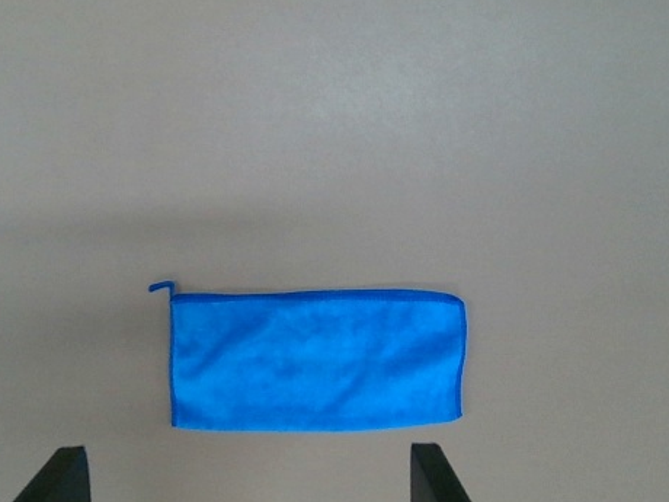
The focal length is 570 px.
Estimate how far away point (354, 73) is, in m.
0.53
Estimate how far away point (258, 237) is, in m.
0.56
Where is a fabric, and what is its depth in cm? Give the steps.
Position in the image: (320, 358)
Endpoints: (170, 355), (462, 364)
Size in the image = √((462 − 170)² + (364 − 355)²) = 292 px
True size ≈ 29.9 cm
Distance = focal length × true size ÷ size in the image = 570 × 29.9 ÷ 292 = 58.4 cm
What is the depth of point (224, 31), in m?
0.52
